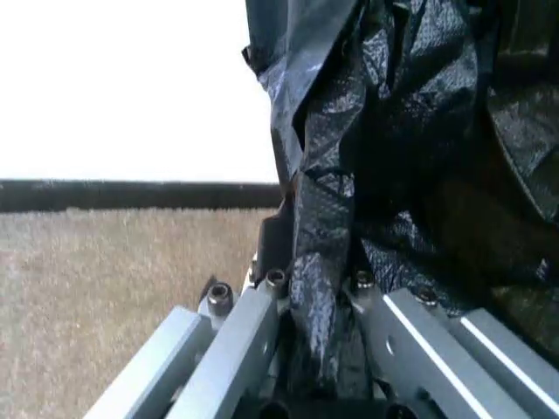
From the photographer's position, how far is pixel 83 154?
1.356 ft

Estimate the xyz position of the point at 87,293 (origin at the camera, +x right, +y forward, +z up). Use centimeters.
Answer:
(-28.6, 42.0, -9.1)

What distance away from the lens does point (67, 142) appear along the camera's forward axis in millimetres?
396

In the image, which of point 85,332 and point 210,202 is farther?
point 210,202

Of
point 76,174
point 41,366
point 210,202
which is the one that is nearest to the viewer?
point 41,366

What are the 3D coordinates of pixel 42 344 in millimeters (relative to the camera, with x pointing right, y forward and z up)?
(-318, 376, -133)

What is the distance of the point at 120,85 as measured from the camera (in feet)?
1.182

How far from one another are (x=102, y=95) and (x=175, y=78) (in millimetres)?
94

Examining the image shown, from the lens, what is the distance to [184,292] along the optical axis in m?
0.465

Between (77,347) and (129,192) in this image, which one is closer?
(77,347)

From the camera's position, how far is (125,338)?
0.410 m

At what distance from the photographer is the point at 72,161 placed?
417 millimetres

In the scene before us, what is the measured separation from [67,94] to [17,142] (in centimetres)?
9.9

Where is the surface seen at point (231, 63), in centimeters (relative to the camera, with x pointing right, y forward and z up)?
(-6.3, 37.8, 15.1)

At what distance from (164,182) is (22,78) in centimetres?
20.8

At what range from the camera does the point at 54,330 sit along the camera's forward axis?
1.268 feet

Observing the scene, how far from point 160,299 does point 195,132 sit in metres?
0.207

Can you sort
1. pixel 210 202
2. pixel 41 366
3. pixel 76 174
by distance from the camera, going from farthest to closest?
pixel 210 202 > pixel 76 174 > pixel 41 366

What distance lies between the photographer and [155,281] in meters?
0.459

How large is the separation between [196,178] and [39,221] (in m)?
0.247

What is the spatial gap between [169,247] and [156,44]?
0.254 metres

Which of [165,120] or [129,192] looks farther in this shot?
[129,192]

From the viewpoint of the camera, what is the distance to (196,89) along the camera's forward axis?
39.0cm
